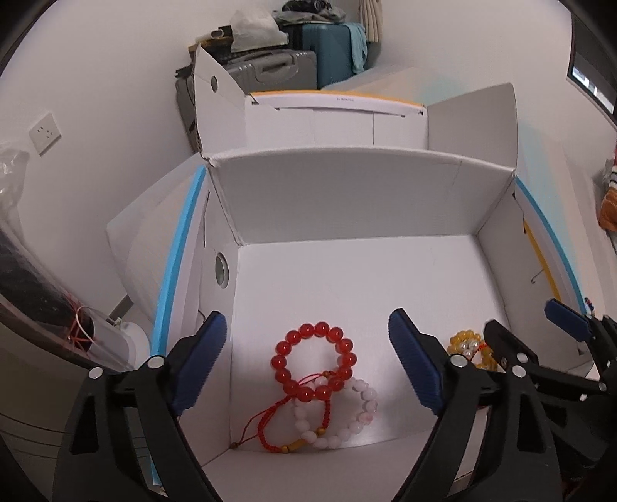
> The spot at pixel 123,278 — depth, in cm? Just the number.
29.5
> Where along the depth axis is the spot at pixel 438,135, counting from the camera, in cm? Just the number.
34.4
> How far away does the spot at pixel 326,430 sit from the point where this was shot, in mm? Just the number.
162
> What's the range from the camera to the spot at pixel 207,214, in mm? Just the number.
177
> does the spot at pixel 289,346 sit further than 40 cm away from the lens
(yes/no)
No
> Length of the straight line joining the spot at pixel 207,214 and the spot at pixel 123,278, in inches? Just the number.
10.0
